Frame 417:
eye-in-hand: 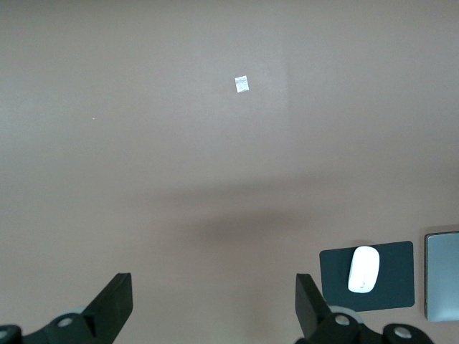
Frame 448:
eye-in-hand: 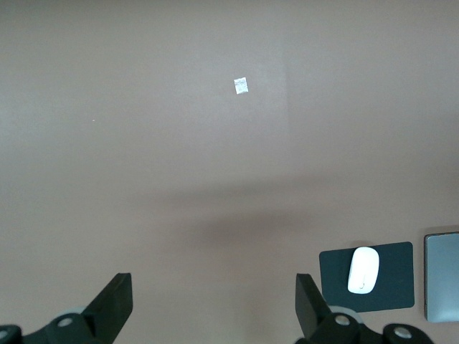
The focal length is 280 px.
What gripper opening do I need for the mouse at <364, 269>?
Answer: 6.1 centimetres
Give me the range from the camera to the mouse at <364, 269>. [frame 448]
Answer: 62.1 centimetres
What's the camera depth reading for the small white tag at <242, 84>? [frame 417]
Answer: 56.8 centimetres
